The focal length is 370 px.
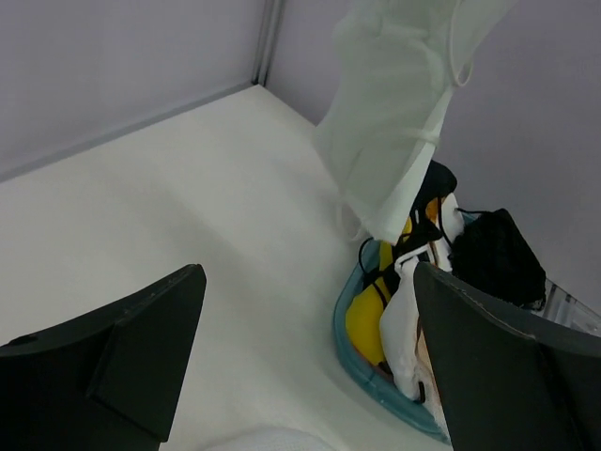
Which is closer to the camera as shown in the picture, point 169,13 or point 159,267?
point 159,267

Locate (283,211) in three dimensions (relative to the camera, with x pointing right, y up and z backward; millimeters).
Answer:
(-38, 24, -625)

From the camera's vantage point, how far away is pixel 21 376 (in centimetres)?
5.6

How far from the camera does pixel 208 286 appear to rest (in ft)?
1.658

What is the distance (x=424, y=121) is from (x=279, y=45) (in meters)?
0.646

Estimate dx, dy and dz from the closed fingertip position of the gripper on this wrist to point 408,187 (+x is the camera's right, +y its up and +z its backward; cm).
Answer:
(8.0, 4.9, -13.5)

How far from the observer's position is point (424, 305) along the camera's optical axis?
0.136 meters

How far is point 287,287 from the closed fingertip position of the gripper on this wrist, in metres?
0.398

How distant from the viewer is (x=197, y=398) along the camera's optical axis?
41.8cm

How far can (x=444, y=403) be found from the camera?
11.6 centimetres

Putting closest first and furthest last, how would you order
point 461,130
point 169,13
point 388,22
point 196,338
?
point 388,22 < point 196,338 < point 169,13 < point 461,130

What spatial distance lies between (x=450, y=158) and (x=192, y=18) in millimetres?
527

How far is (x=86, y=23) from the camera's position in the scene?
0.497m

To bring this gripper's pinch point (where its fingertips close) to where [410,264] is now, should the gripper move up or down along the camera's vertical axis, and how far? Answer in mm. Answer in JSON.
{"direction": "down", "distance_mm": 25}

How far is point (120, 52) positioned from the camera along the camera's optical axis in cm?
56.3

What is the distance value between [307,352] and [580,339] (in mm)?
443

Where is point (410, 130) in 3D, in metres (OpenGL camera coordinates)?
(0.079, 0.071, -0.272)

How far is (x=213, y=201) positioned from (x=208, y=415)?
31.8 cm

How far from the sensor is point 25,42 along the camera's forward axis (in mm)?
456

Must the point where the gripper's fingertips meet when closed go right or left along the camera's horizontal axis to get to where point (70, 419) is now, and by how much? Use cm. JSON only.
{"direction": "left", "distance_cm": 4.6}

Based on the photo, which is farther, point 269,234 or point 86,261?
point 269,234

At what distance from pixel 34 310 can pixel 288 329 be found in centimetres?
30.8

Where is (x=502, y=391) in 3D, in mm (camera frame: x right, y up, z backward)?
(44, -37, -81)

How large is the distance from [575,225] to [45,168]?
0.863 metres

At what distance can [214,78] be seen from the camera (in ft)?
2.524

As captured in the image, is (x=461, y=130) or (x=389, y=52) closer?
(x=389, y=52)

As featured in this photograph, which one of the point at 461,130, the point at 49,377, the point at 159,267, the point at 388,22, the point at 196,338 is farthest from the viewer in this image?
the point at 461,130
